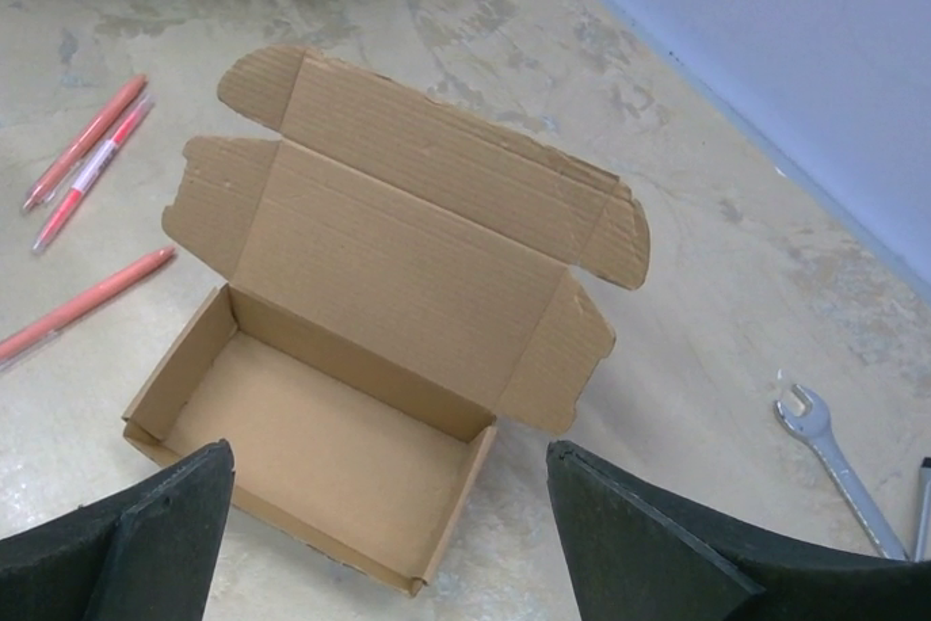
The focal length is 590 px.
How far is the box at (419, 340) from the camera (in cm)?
31.8
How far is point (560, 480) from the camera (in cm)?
13.8
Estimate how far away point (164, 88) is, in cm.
47.8
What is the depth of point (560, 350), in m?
0.297
